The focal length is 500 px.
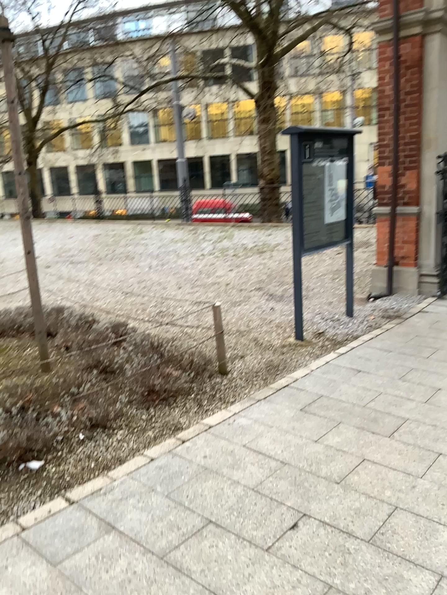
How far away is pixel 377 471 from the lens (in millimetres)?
2514

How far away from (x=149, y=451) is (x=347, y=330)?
9.02ft

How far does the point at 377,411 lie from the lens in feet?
10.4

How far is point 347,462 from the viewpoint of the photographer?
260cm

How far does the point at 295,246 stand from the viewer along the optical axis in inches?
183

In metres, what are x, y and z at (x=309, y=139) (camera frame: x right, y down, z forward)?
(0.83, -1.44, 4.71)

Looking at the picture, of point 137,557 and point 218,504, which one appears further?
point 218,504

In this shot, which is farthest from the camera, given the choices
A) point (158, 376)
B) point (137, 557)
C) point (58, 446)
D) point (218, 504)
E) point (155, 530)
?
point (158, 376)

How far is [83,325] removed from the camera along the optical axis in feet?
14.6

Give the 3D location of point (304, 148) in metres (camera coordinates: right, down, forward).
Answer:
(0.79, -1.36, 4.73)

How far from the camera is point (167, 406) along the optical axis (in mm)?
3404

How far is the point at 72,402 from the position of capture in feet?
10.5

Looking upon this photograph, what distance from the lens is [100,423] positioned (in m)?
3.17

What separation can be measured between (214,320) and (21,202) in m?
1.72

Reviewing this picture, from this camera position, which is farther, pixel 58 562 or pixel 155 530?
pixel 155 530

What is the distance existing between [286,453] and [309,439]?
8.3 inches

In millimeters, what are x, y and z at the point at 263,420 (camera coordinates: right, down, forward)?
(255, 818, 3117)

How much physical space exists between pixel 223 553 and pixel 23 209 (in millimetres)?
2741

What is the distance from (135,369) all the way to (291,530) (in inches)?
71.3

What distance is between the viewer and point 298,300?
466cm

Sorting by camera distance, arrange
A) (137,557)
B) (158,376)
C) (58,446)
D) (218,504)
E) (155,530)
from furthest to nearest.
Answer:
(158,376)
(58,446)
(218,504)
(155,530)
(137,557)

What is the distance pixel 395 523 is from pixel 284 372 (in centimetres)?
189

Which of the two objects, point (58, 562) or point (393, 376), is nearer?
point (58, 562)
